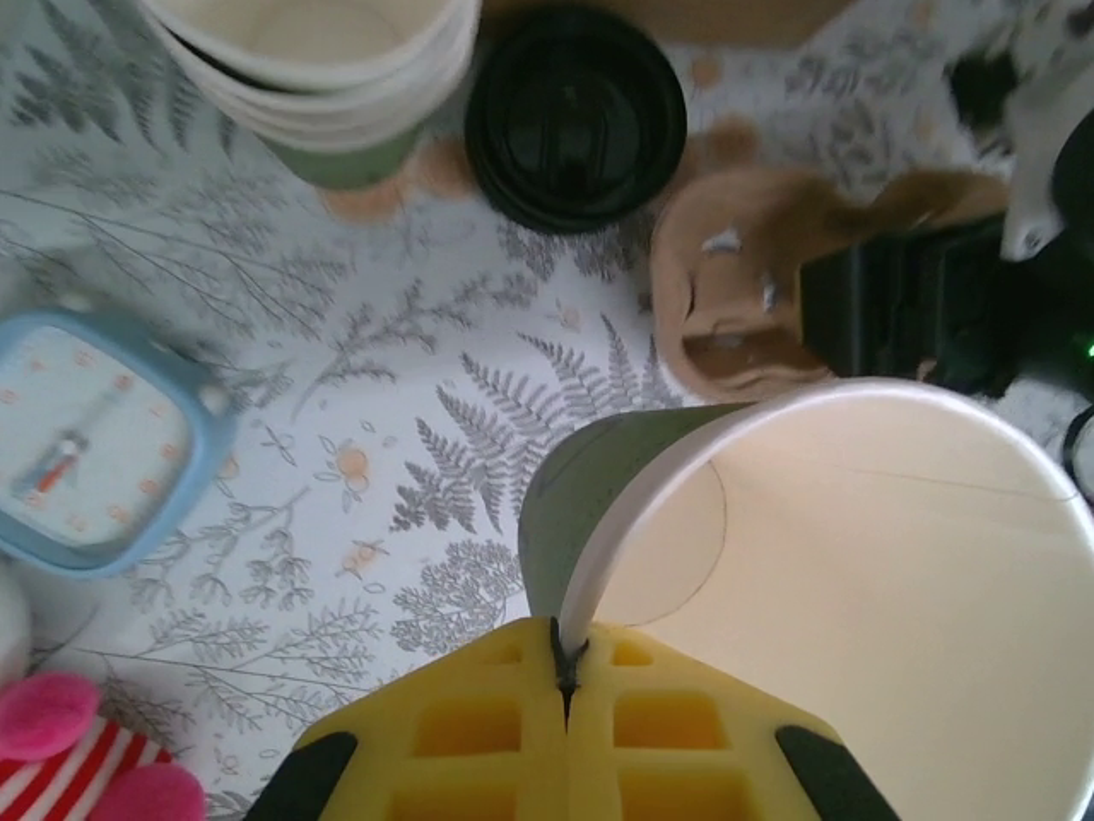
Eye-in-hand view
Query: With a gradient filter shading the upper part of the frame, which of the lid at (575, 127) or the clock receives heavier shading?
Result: The lid.
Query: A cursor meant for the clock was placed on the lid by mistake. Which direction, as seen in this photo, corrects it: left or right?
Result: Left.
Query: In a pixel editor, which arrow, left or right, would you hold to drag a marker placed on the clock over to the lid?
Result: Right.
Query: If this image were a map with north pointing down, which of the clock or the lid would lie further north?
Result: The clock.
